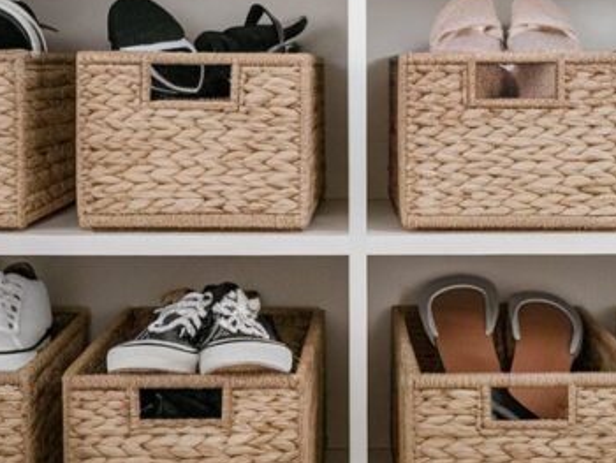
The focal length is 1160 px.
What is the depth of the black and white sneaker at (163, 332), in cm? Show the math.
Edge pixels: (107, 371), (222, 287)
True size across the line of sight ≈ 20.0 cm
Size in pixels = √((222 - 107)² + (371 - 287)²) = 142 px
Depth = focal length · true size / size in pixels = 1160 · 20.0 / 142 = 163.4 cm
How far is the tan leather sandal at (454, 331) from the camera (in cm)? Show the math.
Edge pixels: (459, 276), (459, 374)
True size across the line of sight ≈ 15.9 cm
Size in pixels = 374 - 276 = 98 px
Depth = focal length · true size / size in pixels = 1160 · 15.9 / 98 = 188.2 cm
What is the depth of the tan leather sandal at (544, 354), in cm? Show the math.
Edge pixels: (546, 295), (546, 420)
True size across the line of sight ≈ 20.2 cm
Size in pixels = 420 - 295 = 125 px
Depth = focal length · true size / size in pixels = 1160 · 20.2 / 125 = 187.5 cm
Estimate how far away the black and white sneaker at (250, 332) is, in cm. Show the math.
Edge pixels: (199, 355), (293, 355)
True size across the line of sight ≈ 13.1 cm
Size in pixels = 293 - 199 = 94 px
Depth = focal length · true size / size in pixels = 1160 · 13.1 / 94 = 161.7 cm
